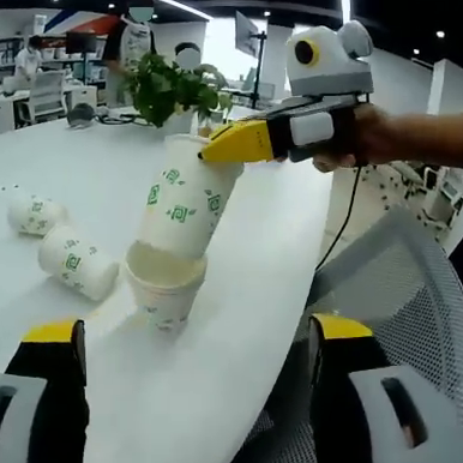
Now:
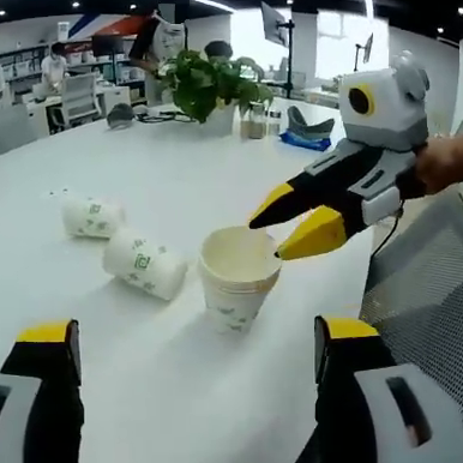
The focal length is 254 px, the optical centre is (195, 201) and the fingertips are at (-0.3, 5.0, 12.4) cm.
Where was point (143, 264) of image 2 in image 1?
[73, 264]
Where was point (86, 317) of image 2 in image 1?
[24, 313]
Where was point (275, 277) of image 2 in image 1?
[199, 281]
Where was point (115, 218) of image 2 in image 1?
[56, 217]
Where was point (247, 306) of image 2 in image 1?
[169, 308]
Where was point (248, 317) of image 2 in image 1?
[175, 319]
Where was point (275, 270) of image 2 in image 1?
[198, 274]
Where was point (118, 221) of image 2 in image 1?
[58, 220]
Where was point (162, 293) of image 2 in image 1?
[91, 293]
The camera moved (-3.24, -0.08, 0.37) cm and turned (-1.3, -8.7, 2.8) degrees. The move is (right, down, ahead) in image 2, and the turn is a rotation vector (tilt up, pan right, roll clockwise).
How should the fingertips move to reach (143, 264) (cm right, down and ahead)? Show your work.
Same point in image 1: (73, 264)
Lens distortion: too large to triangulate
Depth ≈ 26.8 cm
Right of the camera ≈ -5.7 cm
Down from the camera ≈ 6.9 cm
Offset = (right, down, depth) − fingertips = (-5.7, 6.9, 26.8) − (-0.3, 5.0, 12.4) = (-5.4, 1.9, 14.4) cm
Between the fingers? no
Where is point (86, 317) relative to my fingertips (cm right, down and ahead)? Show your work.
Same point in image 1: (24, 313)
Lens distortion: too large to triangulate
Depth ≈ 25.9 cm
Right of the camera ≈ -12.9 cm
Down from the camera ≈ 13.8 cm
Offset = (right, down, depth) − fingertips = (-12.9, 13.8, 25.9) − (-0.3, 5.0, 12.4) = (-12.6, 8.8, 13.5) cm
Between the fingers? no
